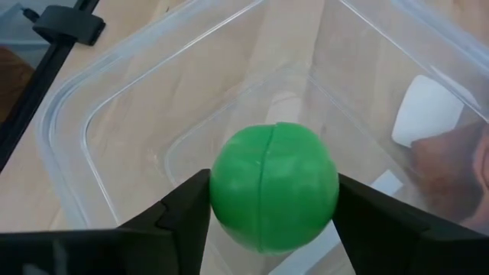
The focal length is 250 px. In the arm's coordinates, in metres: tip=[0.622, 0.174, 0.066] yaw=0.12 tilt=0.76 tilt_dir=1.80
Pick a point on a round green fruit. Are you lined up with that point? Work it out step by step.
Round green fruit: at (273, 187)
Spot straight below the gripper: (266, 181)
Gap right in the image ≈ 0.002 m
Gap up in the image ≈ -0.009 m
Image right, in the arm's axes = (cos(yaw), sin(yaw)) = (cos(0.12), sin(0.12)) = (0.993, 0.120)
Image up, in the arm's axes = (-sin(yaw), cos(yaw)) = (-0.120, 0.993)
Move = gap right · image right + gap up · image up = 0.002 · (0.993, 0.120) + (-0.009) · (-0.120, 0.993) = (0.003, -0.009) m
Goal = tip + move = (0.622, 0.174) + (0.003, -0.009) = (0.625, 0.165) m
Distance to move = √(0.003² + (-0.009)²) = 0.009 m
Lined up (within 0.02 m)? 0.009 < 0.02, so yes
